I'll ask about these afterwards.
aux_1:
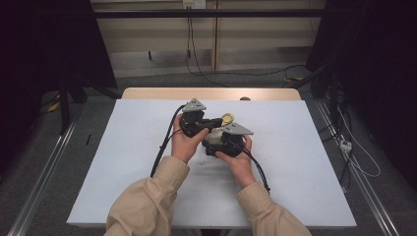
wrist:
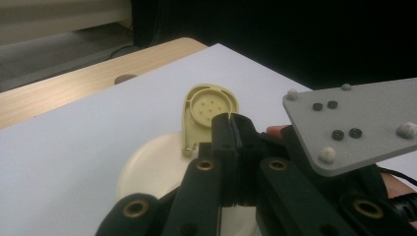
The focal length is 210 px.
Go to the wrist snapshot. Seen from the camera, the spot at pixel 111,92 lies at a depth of 31.8 cm.
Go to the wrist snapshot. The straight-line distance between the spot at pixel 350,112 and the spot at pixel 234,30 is 72.6 cm.
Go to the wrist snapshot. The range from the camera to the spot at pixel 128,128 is 27.6 cm.
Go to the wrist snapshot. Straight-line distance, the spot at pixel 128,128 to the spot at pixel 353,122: 24.8 cm.
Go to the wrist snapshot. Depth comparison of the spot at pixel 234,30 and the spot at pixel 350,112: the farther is the spot at pixel 234,30.
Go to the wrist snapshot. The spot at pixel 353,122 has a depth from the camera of 9.5 cm.
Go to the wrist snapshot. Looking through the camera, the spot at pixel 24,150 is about 22.6 cm away.
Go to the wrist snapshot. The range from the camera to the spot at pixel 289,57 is 64.2 cm.
